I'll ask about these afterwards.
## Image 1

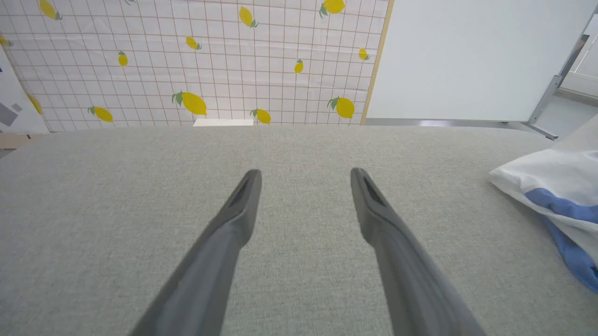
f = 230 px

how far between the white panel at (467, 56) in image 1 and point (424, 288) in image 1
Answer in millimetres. 1370
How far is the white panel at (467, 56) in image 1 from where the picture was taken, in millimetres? 1062
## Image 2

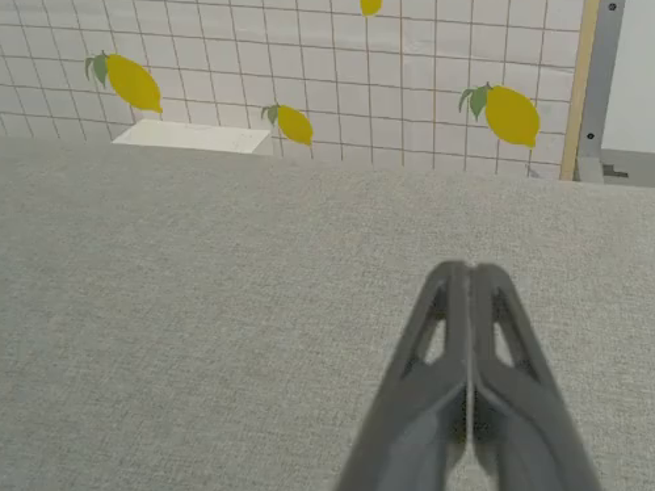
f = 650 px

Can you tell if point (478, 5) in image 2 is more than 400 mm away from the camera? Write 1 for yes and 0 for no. 1
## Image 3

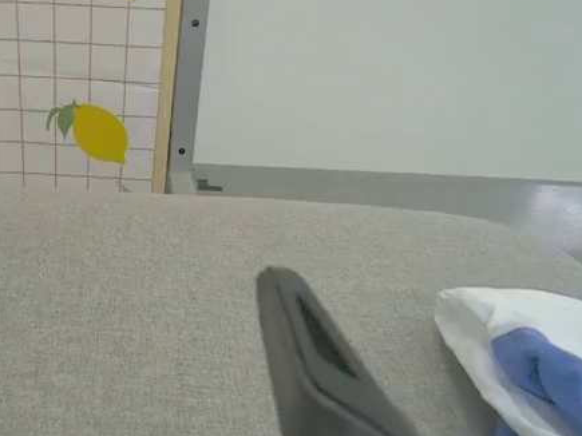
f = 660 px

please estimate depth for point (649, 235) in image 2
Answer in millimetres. 367
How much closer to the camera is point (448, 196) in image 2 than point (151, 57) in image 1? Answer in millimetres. 345
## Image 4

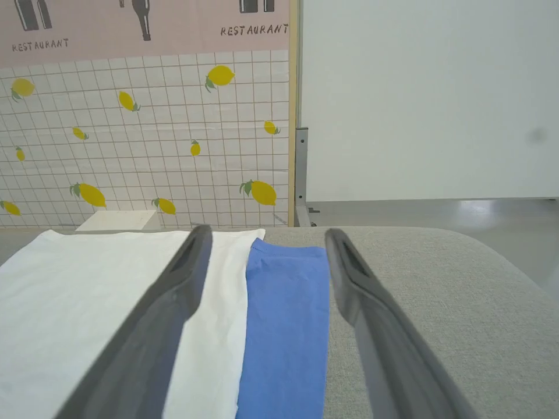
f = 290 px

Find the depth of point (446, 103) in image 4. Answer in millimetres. 976
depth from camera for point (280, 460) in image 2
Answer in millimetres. 258
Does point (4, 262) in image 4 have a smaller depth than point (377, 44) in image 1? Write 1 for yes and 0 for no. 1
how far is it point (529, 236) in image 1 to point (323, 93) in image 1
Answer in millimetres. 770
